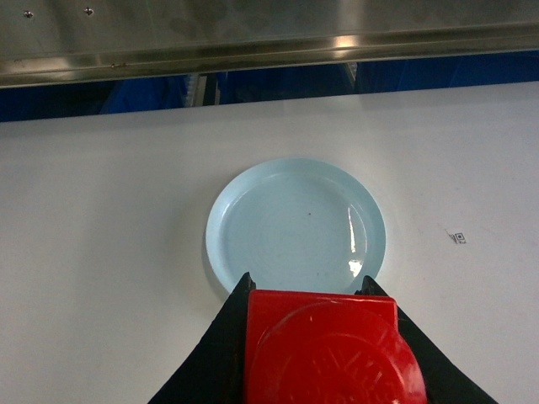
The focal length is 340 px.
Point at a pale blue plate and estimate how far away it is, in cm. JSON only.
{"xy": [295, 222], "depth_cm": 36.7}
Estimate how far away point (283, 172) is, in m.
0.40
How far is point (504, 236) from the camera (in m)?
0.36
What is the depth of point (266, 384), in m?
0.06
